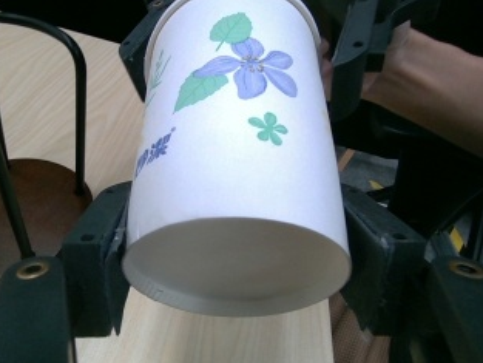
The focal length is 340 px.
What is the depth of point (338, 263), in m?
0.067
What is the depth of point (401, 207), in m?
0.429
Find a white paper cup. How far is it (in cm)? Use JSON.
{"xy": [238, 249], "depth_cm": 6.4}
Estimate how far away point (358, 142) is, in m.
1.502
